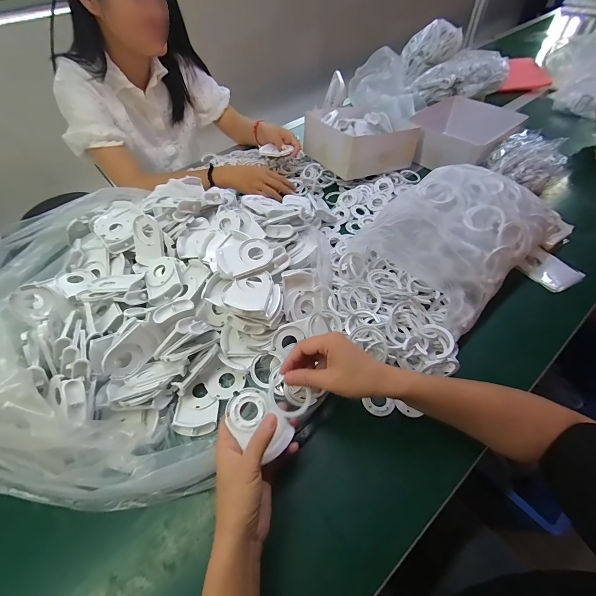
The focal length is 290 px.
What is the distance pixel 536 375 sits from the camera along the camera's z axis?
46.7 cm

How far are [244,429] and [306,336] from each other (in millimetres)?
155

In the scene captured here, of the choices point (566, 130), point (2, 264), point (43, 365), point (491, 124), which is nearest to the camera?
point (43, 365)

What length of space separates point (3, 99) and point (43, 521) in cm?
153.4

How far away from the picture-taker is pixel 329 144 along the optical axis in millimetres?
674

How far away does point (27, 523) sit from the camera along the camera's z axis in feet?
1.125

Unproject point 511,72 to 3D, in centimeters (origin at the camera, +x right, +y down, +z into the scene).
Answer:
(72.1, -75.9, 98.7)

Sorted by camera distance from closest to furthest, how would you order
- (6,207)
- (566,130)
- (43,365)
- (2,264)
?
(43,365) → (2,264) → (566,130) → (6,207)

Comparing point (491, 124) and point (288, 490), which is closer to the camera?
point (288, 490)

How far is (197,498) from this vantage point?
349 mm

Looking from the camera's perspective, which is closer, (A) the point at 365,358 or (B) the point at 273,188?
(A) the point at 365,358

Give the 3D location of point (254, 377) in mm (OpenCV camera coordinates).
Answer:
(-62, 114, 417)

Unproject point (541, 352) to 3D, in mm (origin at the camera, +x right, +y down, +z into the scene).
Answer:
(386, 87, 465)

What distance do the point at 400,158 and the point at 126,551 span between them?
84.9cm

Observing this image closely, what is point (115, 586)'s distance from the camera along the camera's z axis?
306 mm

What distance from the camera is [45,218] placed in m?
0.583

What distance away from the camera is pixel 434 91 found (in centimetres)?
85.6

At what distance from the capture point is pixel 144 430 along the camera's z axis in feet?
1.260

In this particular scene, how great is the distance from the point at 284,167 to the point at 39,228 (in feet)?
1.817

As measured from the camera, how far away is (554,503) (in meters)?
0.484

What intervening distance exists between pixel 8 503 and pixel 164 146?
0.881m

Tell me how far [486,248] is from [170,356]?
483mm

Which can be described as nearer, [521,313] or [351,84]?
[521,313]
